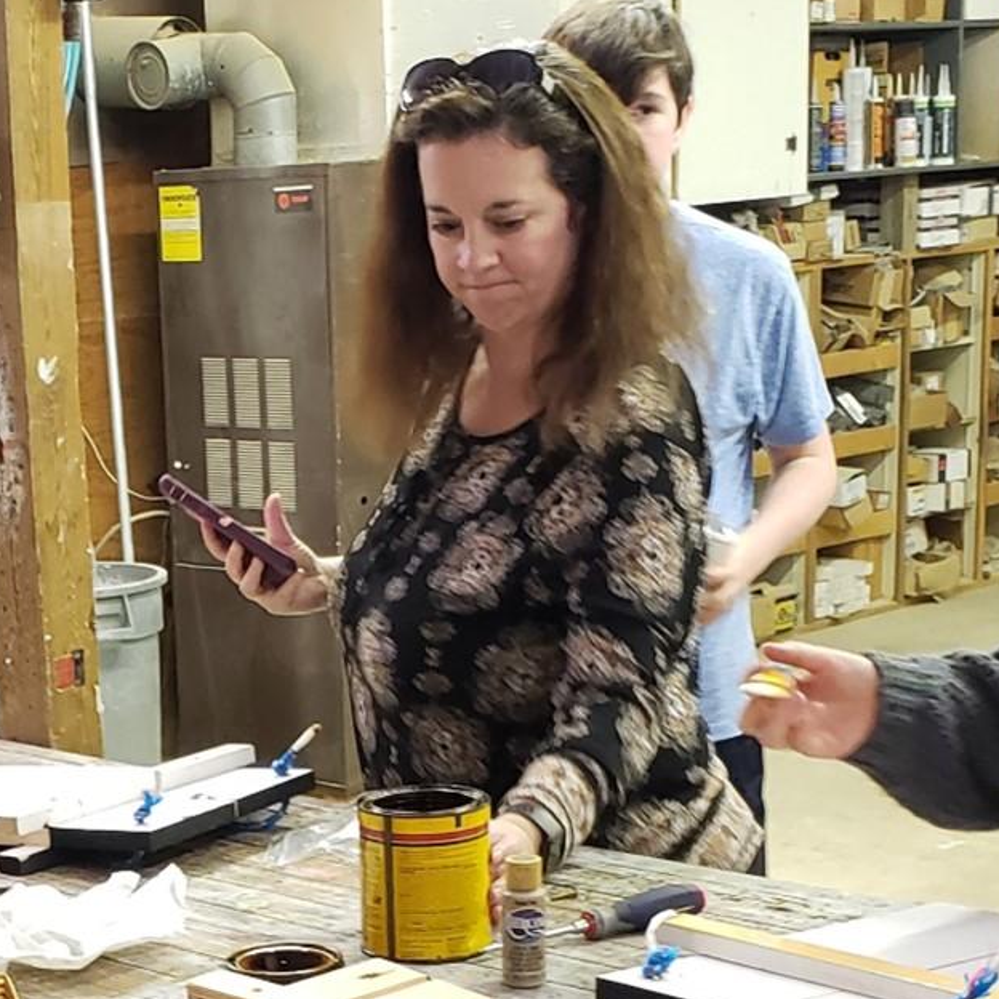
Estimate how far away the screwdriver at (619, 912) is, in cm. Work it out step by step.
Edges: (553, 937), (699, 885)
Actual size across the view ≈ 14.4 cm
Size in the image = √((699 − 553)² + (937 − 885)²) = 155 px
Focal length ≈ 2180 px
Depth = focal length × actual size / size in the image = 2180 × 14.4 / 155 = 202.5 cm
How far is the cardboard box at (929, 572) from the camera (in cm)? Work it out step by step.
Edges: (900, 579), (966, 579)
Actual size across the view ≈ 23.8 cm
Size in the image = 966 − 900 = 66 px
Depth = focal length × actual size / size in the image = 2180 × 23.8 / 66 = 786.1 cm
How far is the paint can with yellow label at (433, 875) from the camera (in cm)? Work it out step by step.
Edges: (422, 787), (422, 964)
Actual size across the view ≈ 15.8 cm
Size in the image = 964 − 787 = 177 px
Depth = focal length × actual size / size in the image = 2180 × 15.8 / 177 = 194.6 cm
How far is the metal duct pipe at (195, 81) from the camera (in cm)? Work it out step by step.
Edges: (129, 98), (296, 98)
Actual size across the view ≈ 36.6 cm
Size in the image = 296 − 129 = 167 px
Depth = focal length × actual size / size in the image = 2180 × 36.6 / 167 = 477.8 cm
